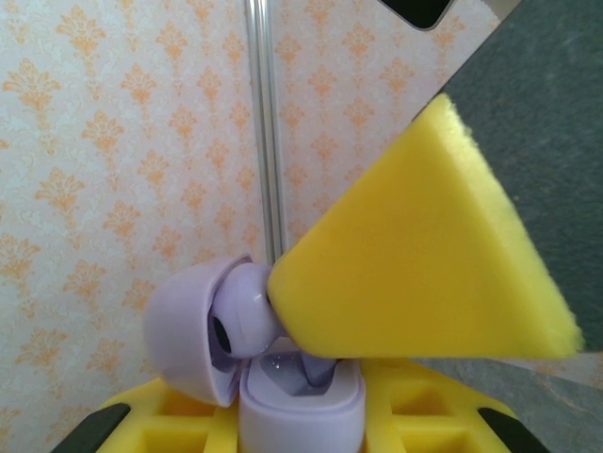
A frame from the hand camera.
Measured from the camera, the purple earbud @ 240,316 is 2.2 inches away.
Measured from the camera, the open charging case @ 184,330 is 2.1 inches away.
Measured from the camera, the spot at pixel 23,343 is 17.5 inches away.
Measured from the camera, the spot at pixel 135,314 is 22.6 inches away.
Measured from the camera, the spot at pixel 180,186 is 24.4 inches away.
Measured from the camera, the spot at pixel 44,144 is 17.2 inches away.
